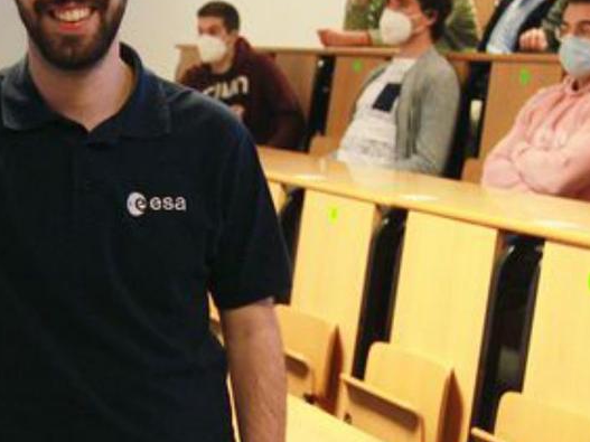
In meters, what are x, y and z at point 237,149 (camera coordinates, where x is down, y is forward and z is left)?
(-0.06, 1.33, 0.05)

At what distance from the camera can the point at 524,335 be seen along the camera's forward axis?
254 cm

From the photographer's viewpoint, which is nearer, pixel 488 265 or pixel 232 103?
pixel 488 265

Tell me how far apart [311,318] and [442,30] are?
1474 mm

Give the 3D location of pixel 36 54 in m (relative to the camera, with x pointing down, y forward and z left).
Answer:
(-0.14, 1.28, 0.22)

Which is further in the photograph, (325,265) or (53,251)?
(325,265)

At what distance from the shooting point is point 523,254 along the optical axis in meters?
2.60

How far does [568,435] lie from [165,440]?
3.71ft

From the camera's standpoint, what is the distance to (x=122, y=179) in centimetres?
127

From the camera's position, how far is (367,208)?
2.99 m

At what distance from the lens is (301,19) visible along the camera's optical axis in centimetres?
665

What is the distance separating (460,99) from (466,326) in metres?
1.56

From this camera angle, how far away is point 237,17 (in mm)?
5164

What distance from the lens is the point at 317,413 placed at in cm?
239

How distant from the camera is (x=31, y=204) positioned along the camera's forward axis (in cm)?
126

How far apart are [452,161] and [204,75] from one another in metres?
1.38

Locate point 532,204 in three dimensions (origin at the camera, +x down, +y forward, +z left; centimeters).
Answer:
(-3, 297, -48)

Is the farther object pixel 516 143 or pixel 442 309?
pixel 516 143

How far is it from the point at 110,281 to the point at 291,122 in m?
3.74

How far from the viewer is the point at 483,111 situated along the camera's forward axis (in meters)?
4.07

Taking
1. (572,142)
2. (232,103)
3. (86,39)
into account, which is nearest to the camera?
(86,39)

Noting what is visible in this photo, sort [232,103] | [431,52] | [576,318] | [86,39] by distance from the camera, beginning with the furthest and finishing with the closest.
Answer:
[232,103] → [431,52] → [576,318] → [86,39]

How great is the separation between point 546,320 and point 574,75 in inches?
50.6
